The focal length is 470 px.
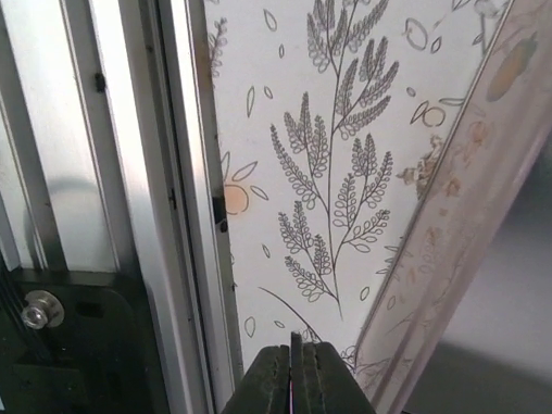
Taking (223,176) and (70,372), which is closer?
(223,176)

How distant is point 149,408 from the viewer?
7.27 inches

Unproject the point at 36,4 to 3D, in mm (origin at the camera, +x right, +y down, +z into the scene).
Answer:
(-71, -60, 140)

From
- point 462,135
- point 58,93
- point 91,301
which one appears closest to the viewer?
point 462,135

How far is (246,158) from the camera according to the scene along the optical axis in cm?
14.9

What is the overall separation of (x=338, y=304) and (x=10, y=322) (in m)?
0.126

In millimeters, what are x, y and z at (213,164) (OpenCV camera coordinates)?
(-20, -14, 154)

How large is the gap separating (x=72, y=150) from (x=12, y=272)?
60 mm

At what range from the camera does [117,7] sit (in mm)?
136

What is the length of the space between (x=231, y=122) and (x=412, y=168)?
0.057 meters

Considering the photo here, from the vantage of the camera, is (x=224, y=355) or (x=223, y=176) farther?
(x=224, y=355)

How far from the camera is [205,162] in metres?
0.155

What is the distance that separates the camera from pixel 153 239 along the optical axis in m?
0.164

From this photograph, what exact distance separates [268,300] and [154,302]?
0.043 metres

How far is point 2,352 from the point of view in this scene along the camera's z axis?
190 millimetres

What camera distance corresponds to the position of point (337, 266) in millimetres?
157

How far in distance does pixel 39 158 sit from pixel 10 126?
0.047ft

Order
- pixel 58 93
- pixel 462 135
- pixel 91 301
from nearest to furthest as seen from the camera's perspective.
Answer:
1. pixel 462 135
2. pixel 58 93
3. pixel 91 301

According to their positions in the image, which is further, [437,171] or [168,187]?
[168,187]

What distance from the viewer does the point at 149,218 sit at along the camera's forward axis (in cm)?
16.2

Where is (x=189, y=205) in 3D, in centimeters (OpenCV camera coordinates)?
(-3.0, 0.0, 16.4)

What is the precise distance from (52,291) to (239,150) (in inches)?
3.50

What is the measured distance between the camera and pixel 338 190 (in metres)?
0.147
